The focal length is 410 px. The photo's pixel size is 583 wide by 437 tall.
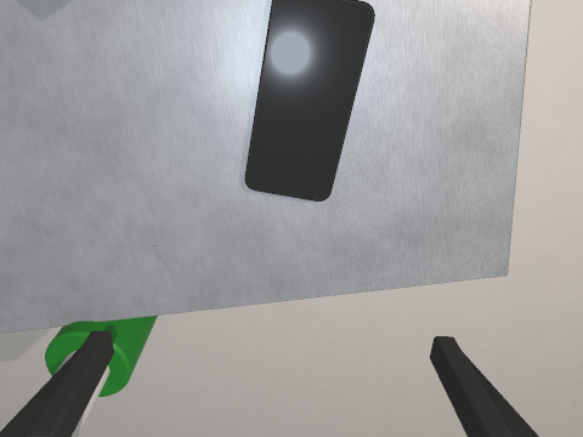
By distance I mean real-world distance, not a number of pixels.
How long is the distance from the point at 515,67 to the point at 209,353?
118.2cm

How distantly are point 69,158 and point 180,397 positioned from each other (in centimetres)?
122.0

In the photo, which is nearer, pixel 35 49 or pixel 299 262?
pixel 35 49

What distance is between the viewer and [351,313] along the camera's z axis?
1.221 m

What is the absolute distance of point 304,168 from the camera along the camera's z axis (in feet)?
1.123

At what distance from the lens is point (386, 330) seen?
4.094ft

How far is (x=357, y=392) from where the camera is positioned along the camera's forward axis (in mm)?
1352

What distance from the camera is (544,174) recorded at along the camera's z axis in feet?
3.448

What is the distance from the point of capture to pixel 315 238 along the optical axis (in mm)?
379

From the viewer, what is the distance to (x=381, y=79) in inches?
12.69

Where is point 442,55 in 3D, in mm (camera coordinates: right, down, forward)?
(114, -123, 316)

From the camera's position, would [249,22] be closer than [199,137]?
Yes

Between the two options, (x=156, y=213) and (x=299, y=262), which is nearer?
(x=156, y=213)

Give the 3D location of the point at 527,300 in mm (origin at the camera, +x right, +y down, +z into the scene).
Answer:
(671, 234, 1208)

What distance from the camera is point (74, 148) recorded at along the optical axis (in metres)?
0.340

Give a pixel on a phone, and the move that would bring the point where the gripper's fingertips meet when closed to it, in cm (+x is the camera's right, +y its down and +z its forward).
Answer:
(306, 95), offset (1.8, -13.6, 18.5)

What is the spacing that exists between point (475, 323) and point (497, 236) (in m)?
0.975

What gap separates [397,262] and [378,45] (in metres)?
0.192
